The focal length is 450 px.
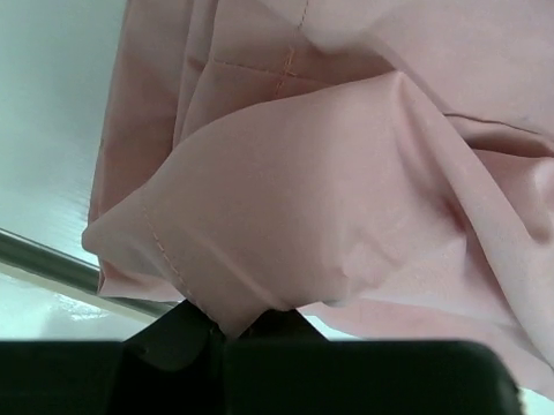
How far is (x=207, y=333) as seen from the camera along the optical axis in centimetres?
8.3

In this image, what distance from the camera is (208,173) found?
0.116m

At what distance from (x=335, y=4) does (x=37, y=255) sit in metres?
0.187

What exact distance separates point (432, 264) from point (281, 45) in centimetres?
8.7

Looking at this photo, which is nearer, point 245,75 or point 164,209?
point 164,209

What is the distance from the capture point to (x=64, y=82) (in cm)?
14.8

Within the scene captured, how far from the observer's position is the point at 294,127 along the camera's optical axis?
11.8cm

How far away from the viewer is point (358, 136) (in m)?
0.126

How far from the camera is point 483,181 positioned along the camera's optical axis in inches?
5.50

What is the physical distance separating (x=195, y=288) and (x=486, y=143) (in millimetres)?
109

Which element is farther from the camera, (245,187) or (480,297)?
(480,297)

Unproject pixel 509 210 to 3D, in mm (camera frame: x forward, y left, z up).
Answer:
(142, -72, -1)

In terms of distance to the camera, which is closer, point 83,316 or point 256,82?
point 256,82

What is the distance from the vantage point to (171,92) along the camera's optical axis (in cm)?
14.6

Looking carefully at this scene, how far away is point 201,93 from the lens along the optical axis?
0.457 feet

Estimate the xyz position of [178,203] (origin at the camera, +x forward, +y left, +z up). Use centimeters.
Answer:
(11.5, 2.5, 0.1)

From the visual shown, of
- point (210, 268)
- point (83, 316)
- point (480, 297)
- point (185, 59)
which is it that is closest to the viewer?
point (210, 268)

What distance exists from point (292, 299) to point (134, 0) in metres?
0.093

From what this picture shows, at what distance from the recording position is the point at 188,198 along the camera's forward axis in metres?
0.115

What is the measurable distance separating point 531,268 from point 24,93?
17.9cm

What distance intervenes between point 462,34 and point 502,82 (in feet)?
0.073

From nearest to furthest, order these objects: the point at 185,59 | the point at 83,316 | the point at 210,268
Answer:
1. the point at 210,268
2. the point at 185,59
3. the point at 83,316

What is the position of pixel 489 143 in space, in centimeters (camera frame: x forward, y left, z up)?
(15.5, -7.2, 2.2)
